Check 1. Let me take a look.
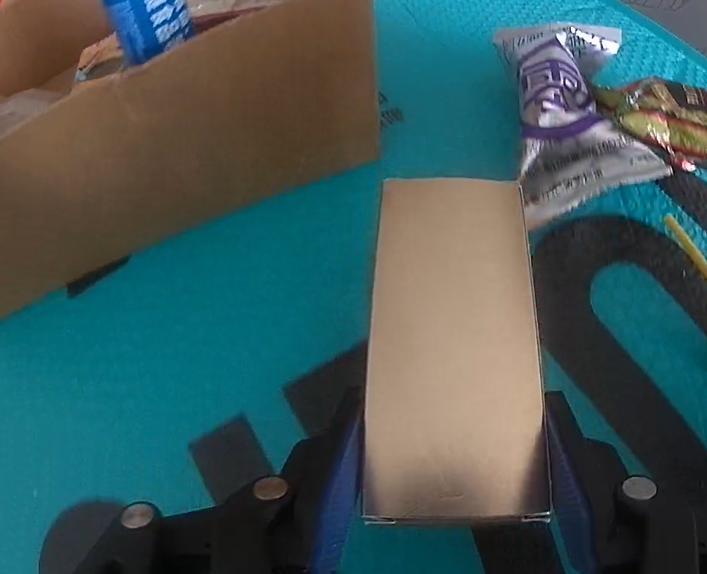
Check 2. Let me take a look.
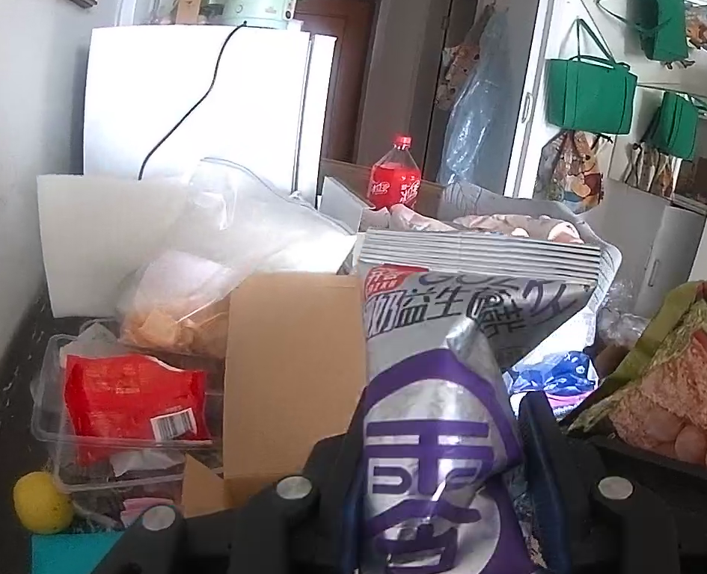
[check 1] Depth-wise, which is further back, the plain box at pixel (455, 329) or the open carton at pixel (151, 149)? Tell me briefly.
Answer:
The open carton is the more distant one.
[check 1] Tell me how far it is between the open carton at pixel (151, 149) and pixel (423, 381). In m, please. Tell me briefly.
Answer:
Around 0.120 m.
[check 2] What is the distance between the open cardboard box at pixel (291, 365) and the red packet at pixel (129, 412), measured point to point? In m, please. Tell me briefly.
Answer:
~0.155 m
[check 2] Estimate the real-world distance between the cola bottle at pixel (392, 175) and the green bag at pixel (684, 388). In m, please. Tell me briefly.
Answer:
Looks like 0.720 m.
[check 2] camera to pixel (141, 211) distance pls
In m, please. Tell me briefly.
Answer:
0.405 m, roughly.
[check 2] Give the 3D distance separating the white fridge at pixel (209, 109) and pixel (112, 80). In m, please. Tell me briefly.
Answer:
Best guess: 0.212 m.
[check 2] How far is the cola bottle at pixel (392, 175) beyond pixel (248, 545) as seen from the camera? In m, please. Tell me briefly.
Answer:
Just about 0.723 m.
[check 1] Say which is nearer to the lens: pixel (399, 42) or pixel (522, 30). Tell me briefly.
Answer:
Pixel (522, 30) is closest.
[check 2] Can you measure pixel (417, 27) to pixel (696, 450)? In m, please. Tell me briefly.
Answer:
The distance is about 3.355 m.
